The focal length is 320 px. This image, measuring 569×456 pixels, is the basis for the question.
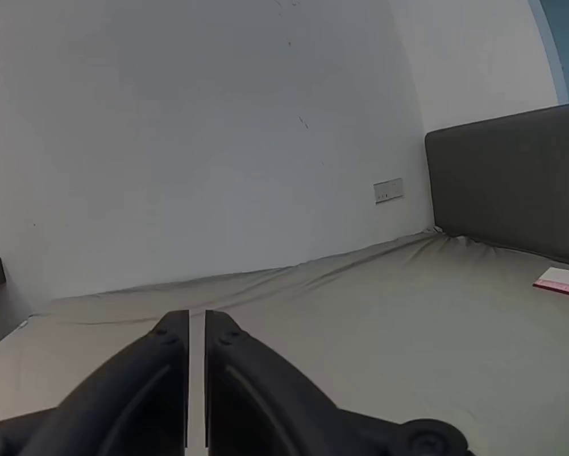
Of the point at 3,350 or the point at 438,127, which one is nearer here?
the point at 3,350

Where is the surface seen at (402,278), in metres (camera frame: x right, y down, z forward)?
(0.445, 0.193, 1.184)

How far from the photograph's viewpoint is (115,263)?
134.3cm

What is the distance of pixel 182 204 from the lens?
1.375m

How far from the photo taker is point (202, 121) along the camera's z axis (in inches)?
52.82

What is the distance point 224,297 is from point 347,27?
1422 millimetres

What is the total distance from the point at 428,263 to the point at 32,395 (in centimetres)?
139.6

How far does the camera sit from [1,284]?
1172 millimetres

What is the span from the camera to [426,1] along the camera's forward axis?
1.248 meters

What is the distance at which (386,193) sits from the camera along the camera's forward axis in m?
1.616

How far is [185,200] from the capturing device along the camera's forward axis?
4.516ft

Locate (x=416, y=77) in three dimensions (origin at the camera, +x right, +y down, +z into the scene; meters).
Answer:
(0.748, -0.750, 1.545)

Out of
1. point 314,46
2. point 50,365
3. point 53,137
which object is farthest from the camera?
point 314,46

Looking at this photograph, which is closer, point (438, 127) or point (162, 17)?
point (162, 17)

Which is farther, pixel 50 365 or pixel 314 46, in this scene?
pixel 314 46

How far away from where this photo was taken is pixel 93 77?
1178 millimetres

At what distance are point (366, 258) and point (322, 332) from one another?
0.620 meters

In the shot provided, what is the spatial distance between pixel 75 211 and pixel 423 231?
1740mm

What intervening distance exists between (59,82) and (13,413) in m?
1.390

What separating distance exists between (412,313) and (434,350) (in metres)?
0.204

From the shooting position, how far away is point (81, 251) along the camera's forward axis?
129.6 cm

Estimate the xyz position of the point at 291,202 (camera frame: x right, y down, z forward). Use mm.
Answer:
(33, -116, 1498)

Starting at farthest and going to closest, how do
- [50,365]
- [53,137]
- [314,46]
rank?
[314,46], [53,137], [50,365]
